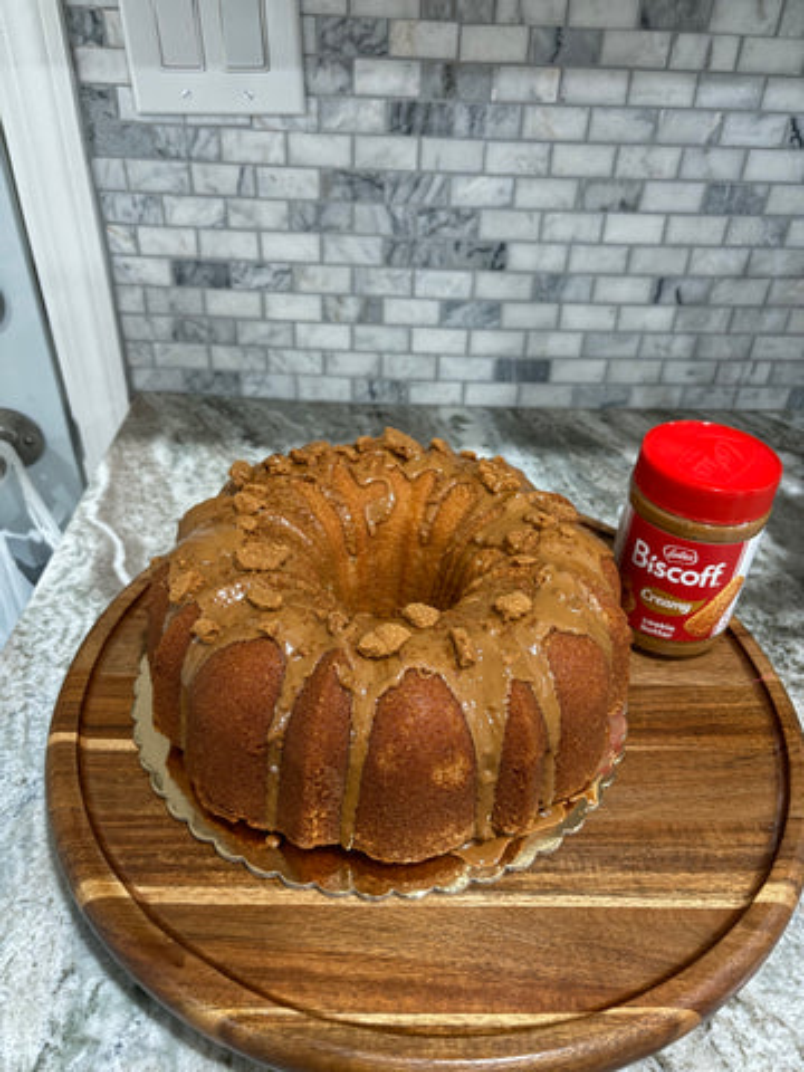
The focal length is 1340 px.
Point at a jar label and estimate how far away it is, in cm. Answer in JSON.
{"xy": [677, 579], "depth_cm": 71.8}
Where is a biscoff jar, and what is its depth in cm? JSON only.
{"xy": [691, 532], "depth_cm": 70.0}
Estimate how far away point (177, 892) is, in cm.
61.8
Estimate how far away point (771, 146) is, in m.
0.92
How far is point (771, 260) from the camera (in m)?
0.98
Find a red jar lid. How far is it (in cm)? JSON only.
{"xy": [706, 472], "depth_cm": 69.7}
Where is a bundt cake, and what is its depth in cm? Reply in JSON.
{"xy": [385, 648], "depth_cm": 62.4}
